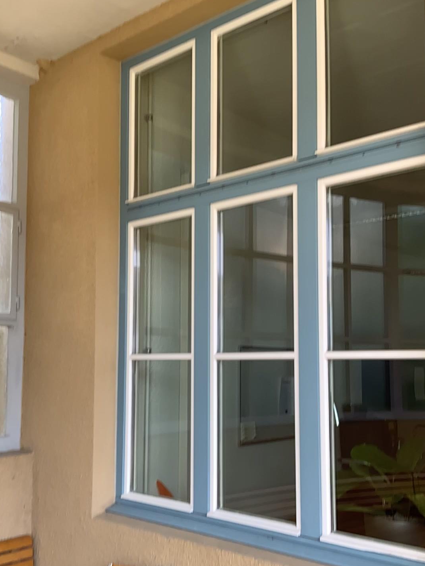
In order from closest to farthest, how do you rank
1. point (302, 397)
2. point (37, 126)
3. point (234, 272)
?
point (302, 397) < point (37, 126) < point (234, 272)

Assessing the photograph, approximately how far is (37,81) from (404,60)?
2216 mm

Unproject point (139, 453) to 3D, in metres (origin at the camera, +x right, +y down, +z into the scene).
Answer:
(-0.43, 1.00, 3.68)

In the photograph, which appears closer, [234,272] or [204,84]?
[204,84]

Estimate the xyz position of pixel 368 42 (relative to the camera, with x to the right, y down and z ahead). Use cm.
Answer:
(86, -132, 355)

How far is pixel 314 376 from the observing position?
2632 mm

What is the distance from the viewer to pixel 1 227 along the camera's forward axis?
13.5 ft

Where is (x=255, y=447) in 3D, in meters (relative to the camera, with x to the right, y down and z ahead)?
(0.31, 1.19, 4.56)

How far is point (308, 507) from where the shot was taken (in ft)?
8.76

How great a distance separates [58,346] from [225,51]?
76.7 inches

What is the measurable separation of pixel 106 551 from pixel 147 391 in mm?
923

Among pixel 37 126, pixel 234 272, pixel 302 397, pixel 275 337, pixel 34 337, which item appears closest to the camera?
pixel 302 397

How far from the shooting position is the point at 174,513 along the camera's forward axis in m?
3.03

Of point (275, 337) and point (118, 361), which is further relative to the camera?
point (275, 337)

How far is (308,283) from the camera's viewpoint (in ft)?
8.84

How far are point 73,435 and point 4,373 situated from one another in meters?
0.71

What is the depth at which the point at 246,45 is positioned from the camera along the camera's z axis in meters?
3.64

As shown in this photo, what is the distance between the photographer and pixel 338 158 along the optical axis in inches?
106

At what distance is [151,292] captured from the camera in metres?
3.83

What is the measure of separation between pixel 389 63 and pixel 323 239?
1595 mm

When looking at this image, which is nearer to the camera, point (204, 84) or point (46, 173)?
point (204, 84)

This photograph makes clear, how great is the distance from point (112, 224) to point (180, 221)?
0.50 m

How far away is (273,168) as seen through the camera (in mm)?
2885
